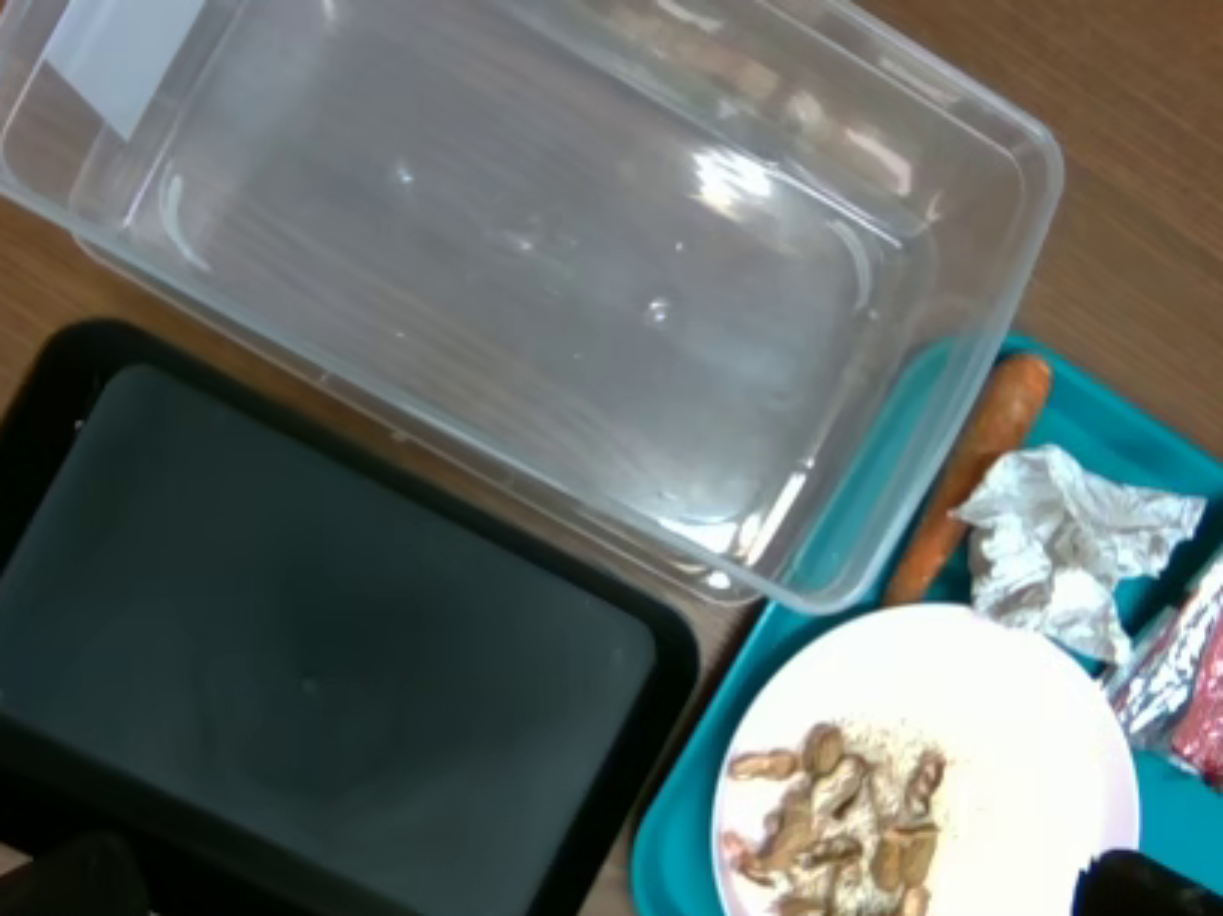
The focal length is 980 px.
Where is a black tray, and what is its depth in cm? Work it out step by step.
Position in the image: (172, 629)
Opposite edges: (157, 911), (388, 466)
Apparent size = √((388 - 157)² + (911 - 466)²) = 501 px
Actual size ≈ 19.6 cm
Depth = focal length · actual size / apparent size = 980 · 19.6 / 501 = 38.3 cm
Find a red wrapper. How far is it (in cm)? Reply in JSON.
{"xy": [1194, 689], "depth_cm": 40.6}
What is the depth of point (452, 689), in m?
0.40
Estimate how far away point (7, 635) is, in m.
0.38
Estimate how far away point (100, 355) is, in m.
0.38
